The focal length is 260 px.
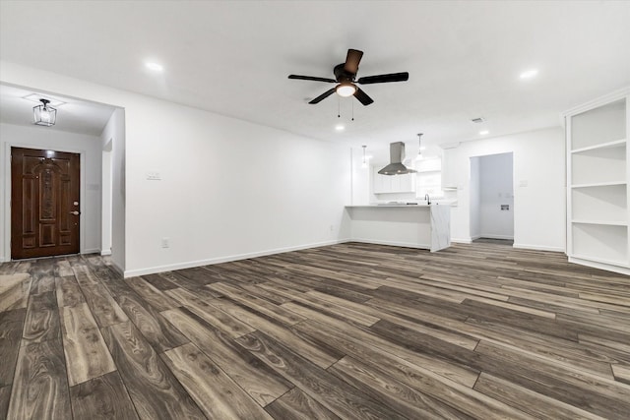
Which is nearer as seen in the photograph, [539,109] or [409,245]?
[539,109]

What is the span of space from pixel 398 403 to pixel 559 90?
15.1 feet

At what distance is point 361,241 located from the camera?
22.0 feet

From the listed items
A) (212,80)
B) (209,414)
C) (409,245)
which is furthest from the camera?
(409,245)

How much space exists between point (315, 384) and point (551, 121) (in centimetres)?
626

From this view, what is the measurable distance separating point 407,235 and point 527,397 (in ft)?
15.5

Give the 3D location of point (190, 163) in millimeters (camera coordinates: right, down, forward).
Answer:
(-1919, -713, 4027)

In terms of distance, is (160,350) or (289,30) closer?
(160,350)

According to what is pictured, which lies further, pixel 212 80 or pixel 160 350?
pixel 212 80

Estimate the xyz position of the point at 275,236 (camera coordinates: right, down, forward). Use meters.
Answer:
(-0.78, 0.52, 5.14)

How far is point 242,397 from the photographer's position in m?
1.22

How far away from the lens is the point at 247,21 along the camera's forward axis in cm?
221

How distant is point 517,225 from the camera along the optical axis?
18.9ft

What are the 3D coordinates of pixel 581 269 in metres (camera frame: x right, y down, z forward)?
(3.85, 0.85, 3.78)

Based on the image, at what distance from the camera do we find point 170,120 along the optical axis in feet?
12.6

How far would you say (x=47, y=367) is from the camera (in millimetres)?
1484

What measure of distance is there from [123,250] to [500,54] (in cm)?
506

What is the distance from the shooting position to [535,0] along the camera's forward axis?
2.00 m

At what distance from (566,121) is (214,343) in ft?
20.0

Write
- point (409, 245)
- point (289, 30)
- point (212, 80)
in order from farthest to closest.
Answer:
1. point (409, 245)
2. point (212, 80)
3. point (289, 30)

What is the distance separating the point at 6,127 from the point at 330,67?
5985 millimetres

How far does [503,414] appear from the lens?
111 cm

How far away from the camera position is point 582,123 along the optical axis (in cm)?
421
